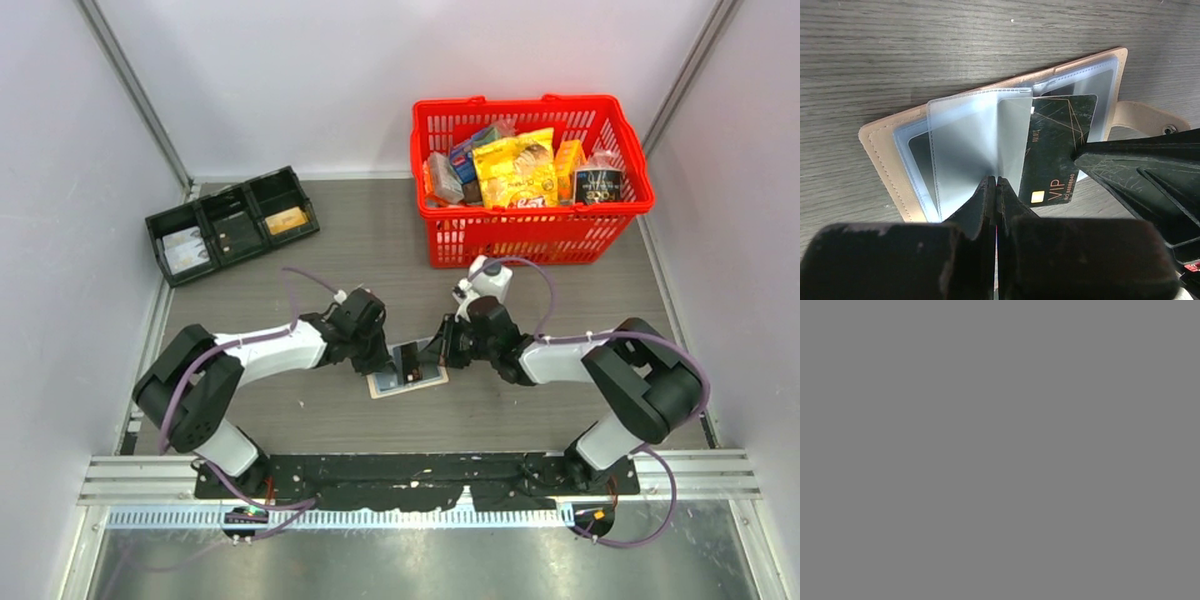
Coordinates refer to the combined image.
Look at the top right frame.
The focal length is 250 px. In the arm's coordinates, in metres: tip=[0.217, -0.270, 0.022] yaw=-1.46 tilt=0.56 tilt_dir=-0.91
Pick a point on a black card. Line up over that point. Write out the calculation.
Black card: pixel (1053, 157)
Going straight down, the gripper lands at: (987, 171)
Gap right in the picture ≈ 0.035 m
Gap up in the picture ≈ 0.011 m
Picture right, in the arm's axes = (cos(yaw), sin(yaw)) = (cos(-1.46), sin(-1.46)) = (0.111, -0.994)
Picture up, in the arm's axes = (-sin(yaw), cos(yaw)) = (0.994, 0.111)
Move = gap right × picture right + gap up × picture up = 0.035 × (0.111, -0.994) + 0.011 × (0.994, 0.111) = (0.015, -0.034) m
Goal = tip + move = (0.217, -0.270) + (0.015, -0.034) = (0.232, -0.304) m
Distance to move = √(0.015² + (-0.034)²) = 0.037 m
Lined up already (within 0.02 m)? 0.037 ≥ 0.02, so no
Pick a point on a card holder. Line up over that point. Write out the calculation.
Card holder: pixel (890, 162)
Going straight down, the gripper lands at: (987, 171)
Gap right in the picture ≈ -0.053 m
Gap up in the picture ≈ 0.030 m
Picture right, in the arm's axes = (cos(yaw), sin(yaw)) = (cos(-1.46), sin(-1.46)) = (0.111, -0.994)
Picture up, in the arm's axes = (-sin(yaw), cos(yaw)) = (0.994, 0.111)
Move = gap right × picture right + gap up × picture up = -0.053 × (0.111, -0.994) + 0.030 × (0.994, 0.111) = (0.024, 0.056) m
Goal = tip + move = (0.217, -0.270) + (0.024, 0.056) = (0.241, -0.214) m
Distance to move = √(0.024² + 0.056²) = 0.061 m
Lined up already (within 0.02 m)? 0.061 ≥ 0.02, so no
